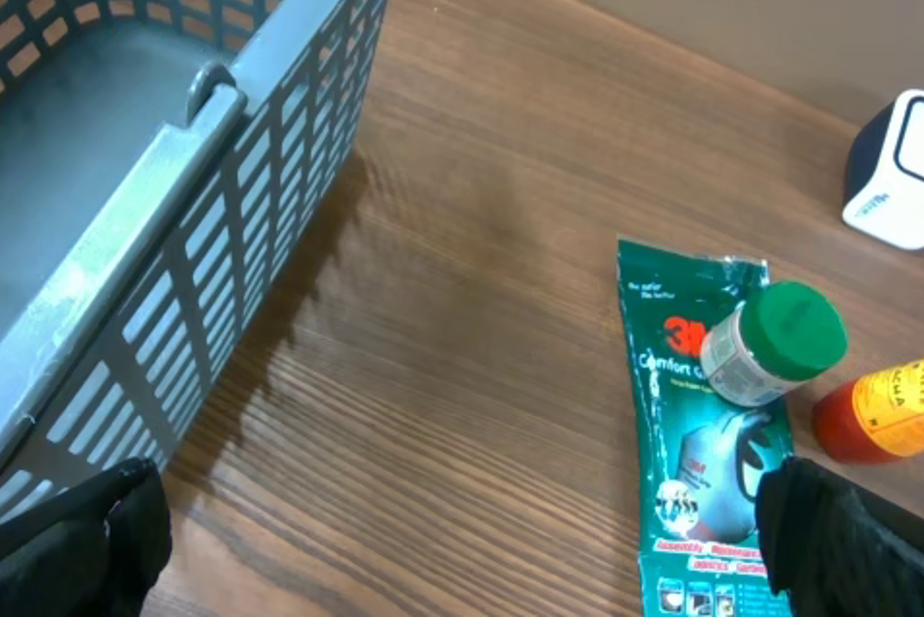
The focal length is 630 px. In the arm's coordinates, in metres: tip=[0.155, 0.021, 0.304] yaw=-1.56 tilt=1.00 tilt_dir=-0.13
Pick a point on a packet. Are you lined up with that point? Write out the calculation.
Packet: at (712, 441)
Where the gripper would land if it went straight down: (351, 595)
Gap right in the picture ≈ 0.245 m
Gap up in the picture ≈ 0.102 m
Picture right, in the arm's axes = (cos(yaw), sin(yaw)) = (cos(-1.56), sin(-1.56)) = (0.011, -1.000)
Picture up, in the arm's axes = (-sin(yaw), cos(yaw)) = (1.000, 0.011)
Move = gap right × picture right + gap up × picture up = 0.245 × (0.011, -1.000) + 0.102 × (1.000, 0.011) = (0.105, -0.244) m
Target = tip + move = (0.155, 0.021) + (0.105, -0.244) = (0.260, -0.223) m
Distance to move = √(0.105² + (-0.244)²) = 0.266 m
Lined up (within 0.02 m)? 0.266 ≥ 0.02, so no
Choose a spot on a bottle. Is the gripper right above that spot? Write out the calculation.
Bottle: at (915, 405)
Where the gripper would land if it went straight down: (351, 595)
Gap right in the picture ≈ 0.348 m
Gap up in the picture ≈ 0.112 m
Picture right, in the arm's axes = (cos(yaw), sin(yaw)) = (cos(-1.56), sin(-1.56)) = (0.011, -1.000)
Picture up, in the arm's axes = (-sin(yaw), cos(yaw)) = (1.000, 0.011)
Move = gap right × picture right + gap up × picture up = 0.348 × (0.011, -1.000) + 0.112 × (1.000, 0.011) = (0.116, -0.347) m
Target = tip + move = (0.155, 0.021) + (0.116, -0.347) = (0.271, -0.326) m
Distance to move = √(0.116² + (-0.347)²) = 0.366 m
Lined up (within 0.02 m)? 0.366 ≥ 0.02, so no
